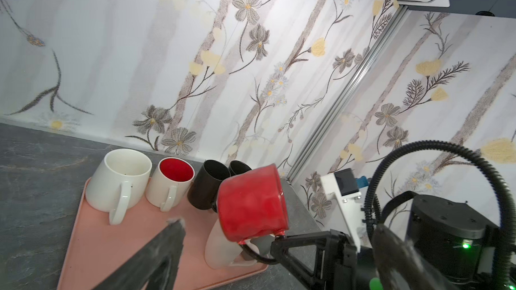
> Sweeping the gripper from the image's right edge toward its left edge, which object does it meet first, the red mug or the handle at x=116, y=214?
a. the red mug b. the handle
a.
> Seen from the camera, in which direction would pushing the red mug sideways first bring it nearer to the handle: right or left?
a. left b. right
a.
